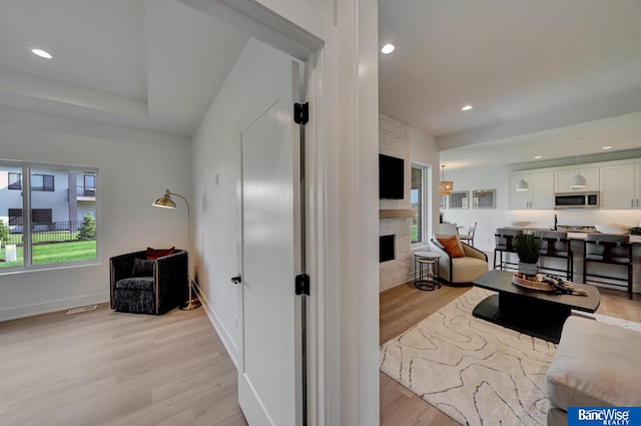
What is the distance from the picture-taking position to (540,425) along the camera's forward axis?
1.44 meters

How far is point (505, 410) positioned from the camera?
156 cm

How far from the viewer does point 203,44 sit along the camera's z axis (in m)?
1.93

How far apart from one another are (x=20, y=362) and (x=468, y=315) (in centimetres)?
467

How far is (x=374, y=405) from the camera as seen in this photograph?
1.14 m

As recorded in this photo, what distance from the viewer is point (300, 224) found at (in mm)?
1104

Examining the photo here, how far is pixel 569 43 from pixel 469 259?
10.5 feet

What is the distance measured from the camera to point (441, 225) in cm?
566

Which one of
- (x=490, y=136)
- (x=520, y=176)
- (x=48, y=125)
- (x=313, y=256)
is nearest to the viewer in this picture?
(x=313, y=256)

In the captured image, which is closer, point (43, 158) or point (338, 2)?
point (338, 2)

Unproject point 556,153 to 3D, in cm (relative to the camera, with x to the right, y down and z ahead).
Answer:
(543, -136, 535)

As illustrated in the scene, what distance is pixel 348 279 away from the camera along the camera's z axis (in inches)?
41.9

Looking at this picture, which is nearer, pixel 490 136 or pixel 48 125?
pixel 48 125

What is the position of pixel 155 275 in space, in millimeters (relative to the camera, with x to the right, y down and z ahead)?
(-2192, 826, 3096)

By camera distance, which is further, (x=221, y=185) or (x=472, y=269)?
(x=472, y=269)

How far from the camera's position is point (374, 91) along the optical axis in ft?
3.76

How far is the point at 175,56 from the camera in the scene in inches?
81.7

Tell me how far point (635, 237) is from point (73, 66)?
8263 millimetres

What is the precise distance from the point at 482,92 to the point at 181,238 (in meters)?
5.20

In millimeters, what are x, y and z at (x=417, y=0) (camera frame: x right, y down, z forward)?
(686, -1507, 1651)

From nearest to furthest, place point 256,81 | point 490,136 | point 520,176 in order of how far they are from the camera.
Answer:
point 256,81
point 490,136
point 520,176

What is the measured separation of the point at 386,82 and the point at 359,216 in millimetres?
2412

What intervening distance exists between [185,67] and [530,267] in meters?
4.24
